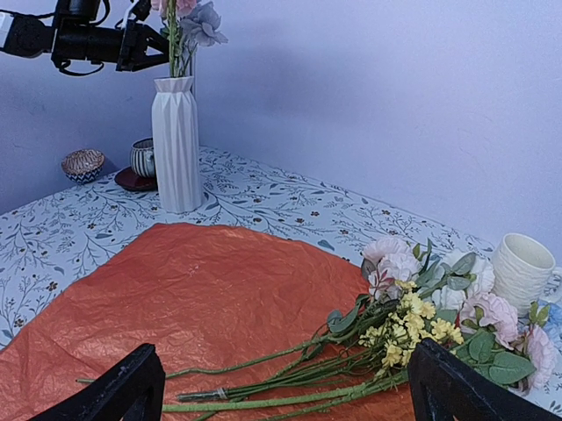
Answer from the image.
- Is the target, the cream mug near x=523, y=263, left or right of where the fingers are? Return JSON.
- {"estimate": "right"}
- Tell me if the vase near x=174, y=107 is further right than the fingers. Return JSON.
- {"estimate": false}
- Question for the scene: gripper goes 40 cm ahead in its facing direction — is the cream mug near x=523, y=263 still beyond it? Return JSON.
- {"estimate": false}
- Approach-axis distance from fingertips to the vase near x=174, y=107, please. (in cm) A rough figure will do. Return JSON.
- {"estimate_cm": 40}
